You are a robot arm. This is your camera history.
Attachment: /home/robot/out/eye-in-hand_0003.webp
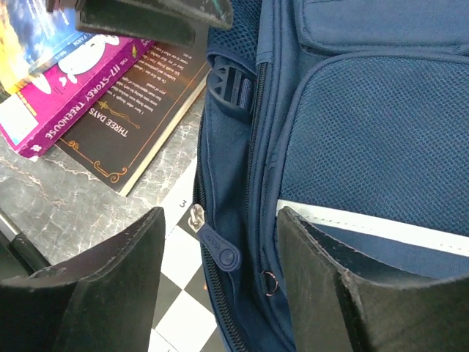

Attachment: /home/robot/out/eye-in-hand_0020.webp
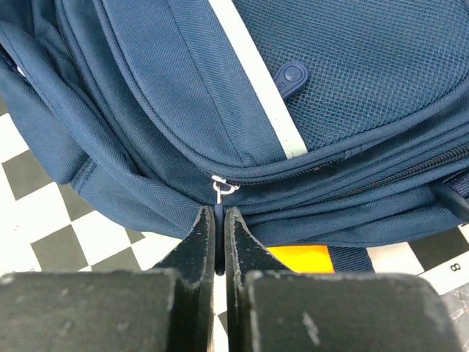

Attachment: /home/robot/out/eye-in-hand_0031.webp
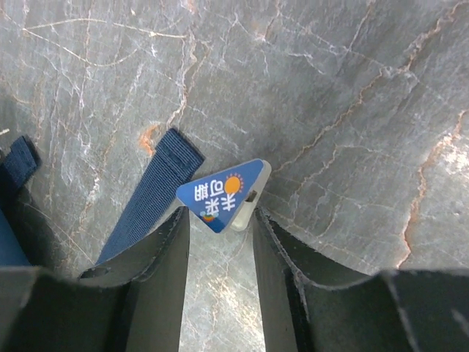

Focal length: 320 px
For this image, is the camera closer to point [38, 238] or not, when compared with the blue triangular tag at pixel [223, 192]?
no
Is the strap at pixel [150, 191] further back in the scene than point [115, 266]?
yes
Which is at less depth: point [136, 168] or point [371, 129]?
In this photo, of point [136, 168] and point [371, 129], the one closer to the camera is point [371, 129].
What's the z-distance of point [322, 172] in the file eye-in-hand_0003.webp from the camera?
Point [322, 172] in the file eye-in-hand_0003.webp lies at roughly 6.8 in from the camera.
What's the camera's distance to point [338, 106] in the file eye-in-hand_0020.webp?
The distance between the camera and point [338, 106] in the file eye-in-hand_0020.webp comes out to 5.4 in.
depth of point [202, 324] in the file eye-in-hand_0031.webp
The photo places point [202, 324] in the file eye-in-hand_0031.webp at a depth of 7.2 in.
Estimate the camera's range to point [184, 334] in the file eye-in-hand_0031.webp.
The z-distance from the camera to point [184, 334] in the file eye-in-hand_0031.webp is 7.5 in.
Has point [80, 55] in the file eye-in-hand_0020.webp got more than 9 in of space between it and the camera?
no
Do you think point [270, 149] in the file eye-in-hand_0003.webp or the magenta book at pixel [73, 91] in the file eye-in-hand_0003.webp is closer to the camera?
In the comparison between point [270, 149] in the file eye-in-hand_0003.webp and the magenta book at pixel [73, 91] in the file eye-in-hand_0003.webp, the closer to the camera is point [270, 149] in the file eye-in-hand_0003.webp.
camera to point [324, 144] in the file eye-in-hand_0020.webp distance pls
From the lens, point [324, 144] in the file eye-in-hand_0020.webp is about 5.3 in away.
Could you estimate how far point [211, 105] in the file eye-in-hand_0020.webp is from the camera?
From the lens, point [211, 105] in the file eye-in-hand_0020.webp is about 5.5 in away.
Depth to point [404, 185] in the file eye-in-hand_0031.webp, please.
Point [404, 185] in the file eye-in-hand_0031.webp lies at roughly 4.9 in from the camera.
